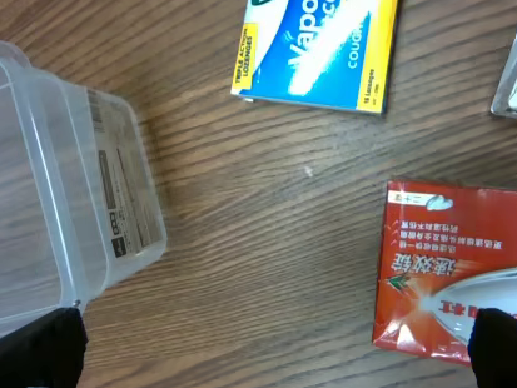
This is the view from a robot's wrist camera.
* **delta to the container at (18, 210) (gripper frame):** 0.192 m left, then 0.074 m down, then 0.193 m forward
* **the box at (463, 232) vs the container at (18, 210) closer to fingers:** The box
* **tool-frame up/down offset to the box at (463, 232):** 0.031 m down
